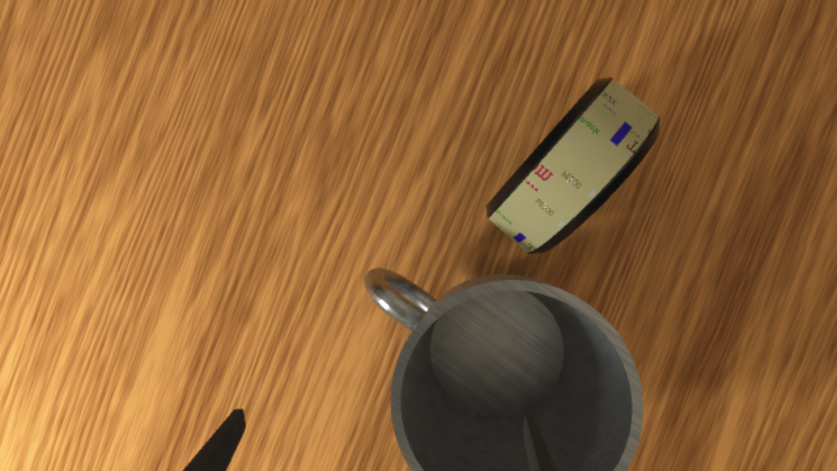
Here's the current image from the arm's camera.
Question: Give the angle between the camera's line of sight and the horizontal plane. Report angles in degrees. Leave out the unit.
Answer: 85

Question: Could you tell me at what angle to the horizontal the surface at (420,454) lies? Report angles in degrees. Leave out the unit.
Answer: 88

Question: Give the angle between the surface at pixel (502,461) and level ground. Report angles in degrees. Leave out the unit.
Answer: 86

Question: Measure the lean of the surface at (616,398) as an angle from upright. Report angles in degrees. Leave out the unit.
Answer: 1

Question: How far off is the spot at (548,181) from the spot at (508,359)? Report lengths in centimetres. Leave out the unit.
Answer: 11.7

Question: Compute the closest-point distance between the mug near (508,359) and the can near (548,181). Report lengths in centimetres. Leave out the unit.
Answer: 1.1

